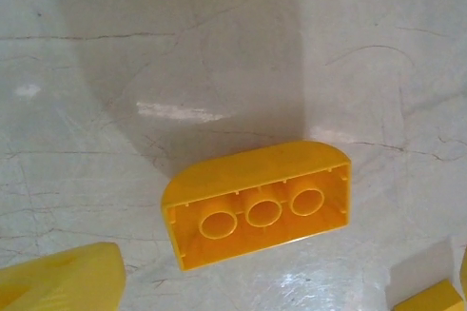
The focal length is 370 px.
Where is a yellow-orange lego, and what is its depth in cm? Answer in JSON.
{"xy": [230, 206], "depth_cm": 12.6}
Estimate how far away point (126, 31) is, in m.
0.11
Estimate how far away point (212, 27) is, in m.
0.12
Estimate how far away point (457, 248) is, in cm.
21.7
